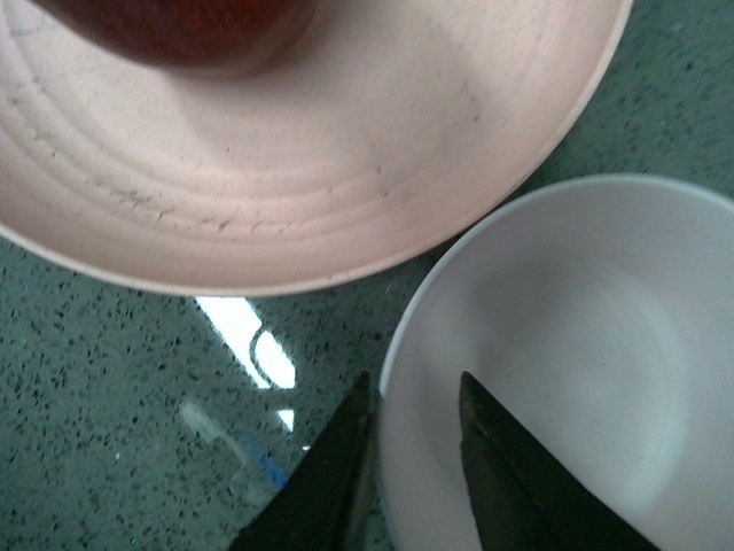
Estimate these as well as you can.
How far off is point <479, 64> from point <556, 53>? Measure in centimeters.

My estimate is 2.4 cm.

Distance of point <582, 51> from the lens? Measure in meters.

Roughly 0.131 m from the viewpoint.

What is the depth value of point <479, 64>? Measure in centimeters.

Somewhere near 14.9 cm.

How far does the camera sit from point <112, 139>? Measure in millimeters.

Somewhere near 149 mm.

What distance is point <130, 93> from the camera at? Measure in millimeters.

Its depth is about 151 mm.

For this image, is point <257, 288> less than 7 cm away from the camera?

nope

